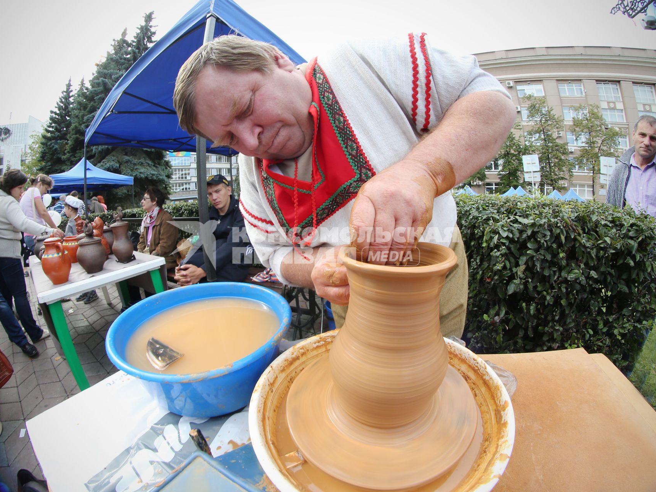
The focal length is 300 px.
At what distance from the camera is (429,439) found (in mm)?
890

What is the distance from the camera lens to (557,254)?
240 centimetres

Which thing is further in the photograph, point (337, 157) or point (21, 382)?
point (21, 382)

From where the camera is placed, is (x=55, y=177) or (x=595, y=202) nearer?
(x=595, y=202)

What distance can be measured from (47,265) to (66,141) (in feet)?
84.7

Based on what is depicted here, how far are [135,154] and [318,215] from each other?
20.4 m

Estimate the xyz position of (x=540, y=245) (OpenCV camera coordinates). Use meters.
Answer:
(1.62, -0.01, 2.41)

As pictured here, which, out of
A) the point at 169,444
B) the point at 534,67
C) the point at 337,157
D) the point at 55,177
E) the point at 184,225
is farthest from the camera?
the point at 534,67

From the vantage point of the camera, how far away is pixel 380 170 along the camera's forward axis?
1.32 m

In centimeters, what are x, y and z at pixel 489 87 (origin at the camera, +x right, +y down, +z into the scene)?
(61, -60, 117)

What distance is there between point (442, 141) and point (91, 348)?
178 inches

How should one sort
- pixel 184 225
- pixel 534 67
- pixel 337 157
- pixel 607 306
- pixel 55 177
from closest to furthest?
pixel 337 157
pixel 607 306
pixel 184 225
pixel 55 177
pixel 534 67

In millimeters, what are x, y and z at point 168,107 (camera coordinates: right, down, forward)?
(-2678, -2303, 4860)

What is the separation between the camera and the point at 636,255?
2.39m

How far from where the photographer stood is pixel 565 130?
33182mm

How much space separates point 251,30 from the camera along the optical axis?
3.02 meters

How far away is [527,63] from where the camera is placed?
2995 cm

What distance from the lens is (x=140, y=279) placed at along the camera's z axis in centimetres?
362

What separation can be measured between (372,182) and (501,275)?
2.14 m

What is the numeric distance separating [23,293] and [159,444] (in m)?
4.12

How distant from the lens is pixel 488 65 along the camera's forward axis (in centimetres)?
3015

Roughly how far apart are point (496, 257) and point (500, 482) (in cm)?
184
